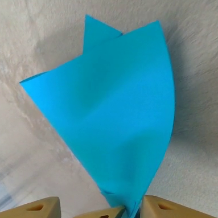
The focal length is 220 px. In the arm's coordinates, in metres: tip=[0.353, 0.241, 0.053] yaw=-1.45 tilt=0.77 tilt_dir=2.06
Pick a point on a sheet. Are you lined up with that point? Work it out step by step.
Sheet: pixel (113, 121)
Where the gripper would land, going straight down: (150, 157)
Offset right in the picture ~ -0.025 m
Offset up in the picture ~ 0.010 m
Picture right, in the arm's axes = (cos(yaw), sin(yaw)) = (cos(-1.45), sin(-1.45)) = (0.121, -0.993)
Picture up, in the arm's axes = (-sin(yaw), cos(yaw)) = (0.993, 0.121)
Move = offset right * picture right + offset up * picture up = -0.025 * (0.121, -0.993) + 0.010 * (0.993, 0.121) = (0.007, 0.026) m
Target = tip + move = (0.353, 0.241) + (0.007, 0.026) = (0.360, 0.267) m
Length of the move = sqrt(0.007**2 + 0.026**2) = 0.027 m
Lined up (within 0.02 m)? 0.027 >= 0.02, so no
